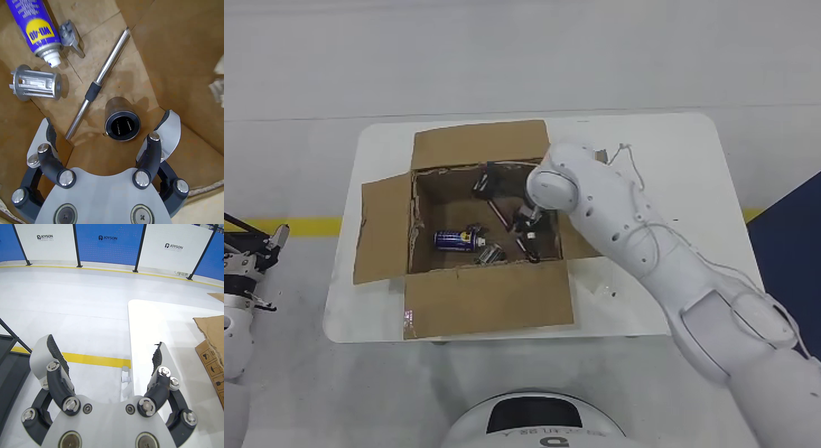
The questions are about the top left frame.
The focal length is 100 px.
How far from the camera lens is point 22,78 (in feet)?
0.506

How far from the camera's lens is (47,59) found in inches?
5.82

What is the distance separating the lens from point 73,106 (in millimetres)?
227

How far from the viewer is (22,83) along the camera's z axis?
0.514 ft

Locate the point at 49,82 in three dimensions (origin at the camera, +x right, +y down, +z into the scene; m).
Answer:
(-0.103, -0.048, 0.163)

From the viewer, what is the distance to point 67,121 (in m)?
0.240

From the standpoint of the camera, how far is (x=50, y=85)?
163 mm

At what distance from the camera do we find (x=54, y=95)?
169mm

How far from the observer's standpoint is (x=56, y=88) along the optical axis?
172 mm

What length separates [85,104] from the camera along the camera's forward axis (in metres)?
0.208
